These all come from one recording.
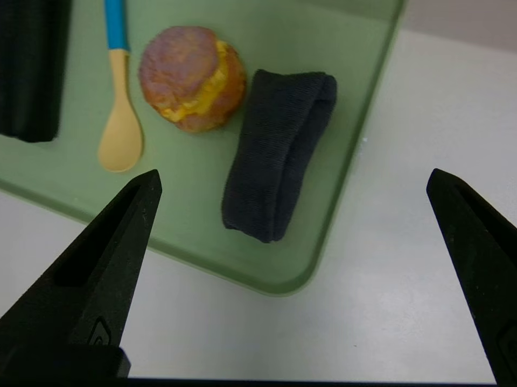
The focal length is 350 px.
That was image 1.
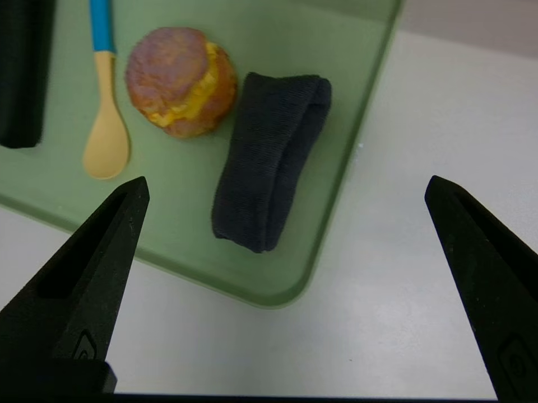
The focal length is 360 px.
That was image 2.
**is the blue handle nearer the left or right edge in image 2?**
left

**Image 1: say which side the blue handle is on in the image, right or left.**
left

